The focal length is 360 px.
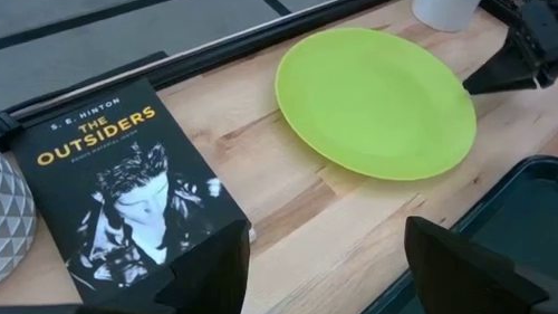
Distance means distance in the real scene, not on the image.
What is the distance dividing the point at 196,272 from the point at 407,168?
14.19 inches

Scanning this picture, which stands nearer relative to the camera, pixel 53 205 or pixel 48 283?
pixel 48 283

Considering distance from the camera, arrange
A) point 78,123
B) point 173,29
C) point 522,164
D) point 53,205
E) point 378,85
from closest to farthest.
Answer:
1. point 53,205
2. point 78,123
3. point 522,164
4. point 378,85
5. point 173,29

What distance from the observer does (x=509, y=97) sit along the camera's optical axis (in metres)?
0.510

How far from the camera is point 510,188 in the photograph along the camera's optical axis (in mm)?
401

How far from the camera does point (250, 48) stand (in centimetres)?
48.6

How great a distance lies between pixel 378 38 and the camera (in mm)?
528

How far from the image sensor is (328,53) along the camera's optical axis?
50.2 centimetres

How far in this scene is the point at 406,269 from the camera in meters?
0.336

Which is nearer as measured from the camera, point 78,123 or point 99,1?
point 78,123

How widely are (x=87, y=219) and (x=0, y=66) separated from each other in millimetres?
1891

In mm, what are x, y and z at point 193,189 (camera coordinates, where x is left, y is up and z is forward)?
(78, -30, 336)

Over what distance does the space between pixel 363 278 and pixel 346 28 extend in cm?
35.7

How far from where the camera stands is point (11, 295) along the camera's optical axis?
0.952 ft

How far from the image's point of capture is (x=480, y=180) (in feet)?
1.356

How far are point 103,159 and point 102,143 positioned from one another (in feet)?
0.061

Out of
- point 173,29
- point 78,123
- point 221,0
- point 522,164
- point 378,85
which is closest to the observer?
point 78,123

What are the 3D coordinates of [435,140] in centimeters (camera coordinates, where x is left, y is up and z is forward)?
(-18.8, 2.0, 42.5)

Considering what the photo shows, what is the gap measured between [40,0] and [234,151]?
2.269m

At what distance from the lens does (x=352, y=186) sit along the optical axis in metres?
0.388

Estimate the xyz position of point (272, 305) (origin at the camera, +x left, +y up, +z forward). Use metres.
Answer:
(0.005, -0.128, 0.306)

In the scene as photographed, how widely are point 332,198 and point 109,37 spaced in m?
1.969
